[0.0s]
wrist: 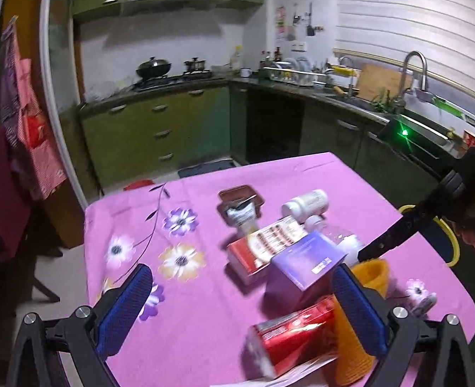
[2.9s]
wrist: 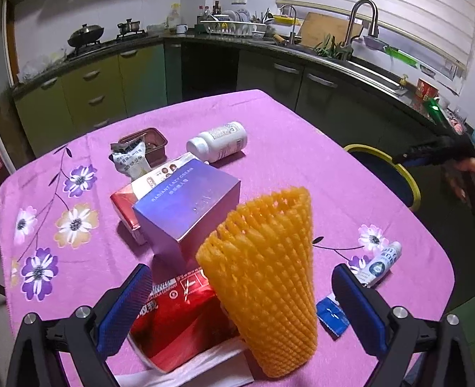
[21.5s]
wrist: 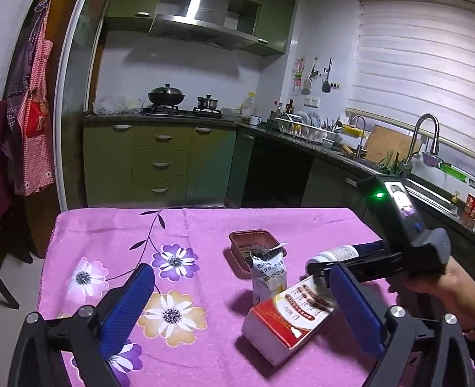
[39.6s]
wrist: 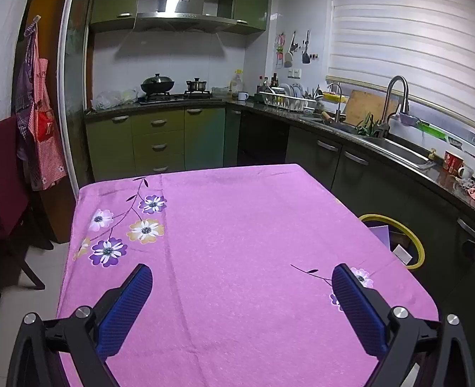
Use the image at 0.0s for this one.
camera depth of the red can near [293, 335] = 16 cm
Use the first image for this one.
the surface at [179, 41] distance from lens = 177 cm
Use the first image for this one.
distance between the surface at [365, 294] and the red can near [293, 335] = 12 cm
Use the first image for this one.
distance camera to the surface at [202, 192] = 44 cm
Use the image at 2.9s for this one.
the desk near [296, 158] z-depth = 34 cm
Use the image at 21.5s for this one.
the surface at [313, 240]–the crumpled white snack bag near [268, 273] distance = 19 cm
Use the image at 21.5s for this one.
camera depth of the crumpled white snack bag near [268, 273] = 21 cm
